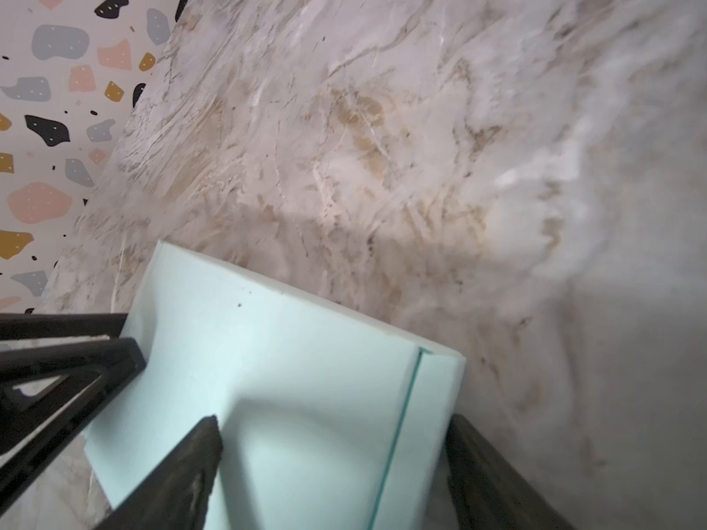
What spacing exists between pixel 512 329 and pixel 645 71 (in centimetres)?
9.1

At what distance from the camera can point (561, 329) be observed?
97 millimetres

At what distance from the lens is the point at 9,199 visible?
355 millimetres

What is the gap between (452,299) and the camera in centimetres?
11.5

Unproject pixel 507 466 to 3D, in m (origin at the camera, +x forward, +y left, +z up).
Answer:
(0.075, -0.036, -0.045)

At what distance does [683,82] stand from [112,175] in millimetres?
461

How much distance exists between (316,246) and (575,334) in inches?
4.26

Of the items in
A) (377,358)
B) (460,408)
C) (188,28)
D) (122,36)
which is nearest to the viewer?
(377,358)

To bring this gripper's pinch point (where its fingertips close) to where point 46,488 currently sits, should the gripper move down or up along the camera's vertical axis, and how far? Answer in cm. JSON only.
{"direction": "down", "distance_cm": 11.9}

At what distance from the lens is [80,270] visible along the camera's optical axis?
310mm

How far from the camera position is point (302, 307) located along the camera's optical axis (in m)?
0.091

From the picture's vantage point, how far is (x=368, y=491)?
0.071 metres

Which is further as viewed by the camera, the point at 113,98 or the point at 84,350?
the point at 113,98

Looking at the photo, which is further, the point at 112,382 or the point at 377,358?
the point at 112,382

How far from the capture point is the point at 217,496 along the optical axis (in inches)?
3.59

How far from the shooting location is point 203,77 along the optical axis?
0.910ft

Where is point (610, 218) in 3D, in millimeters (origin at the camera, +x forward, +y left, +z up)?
(99, -80, 14)

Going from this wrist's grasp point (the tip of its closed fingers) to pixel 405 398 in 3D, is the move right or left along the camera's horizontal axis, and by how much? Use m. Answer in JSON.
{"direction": "right", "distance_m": 0.020}

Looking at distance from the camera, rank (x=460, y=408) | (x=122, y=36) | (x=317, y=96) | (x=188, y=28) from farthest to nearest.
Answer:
(x=122, y=36), (x=188, y=28), (x=317, y=96), (x=460, y=408)

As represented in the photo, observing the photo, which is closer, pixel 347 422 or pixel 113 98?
pixel 347 422

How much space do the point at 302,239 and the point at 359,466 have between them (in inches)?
4.25

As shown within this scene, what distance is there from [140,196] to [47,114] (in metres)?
0.229

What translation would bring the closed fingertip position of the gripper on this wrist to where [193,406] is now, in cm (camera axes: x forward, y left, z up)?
(1.1, 5.0, 0.1)

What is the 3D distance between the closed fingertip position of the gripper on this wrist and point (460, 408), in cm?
4.5

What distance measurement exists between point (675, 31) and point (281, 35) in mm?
223

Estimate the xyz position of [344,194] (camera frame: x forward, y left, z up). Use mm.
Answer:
(153, 5, 34)

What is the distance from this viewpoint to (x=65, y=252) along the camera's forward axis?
35.3 cm
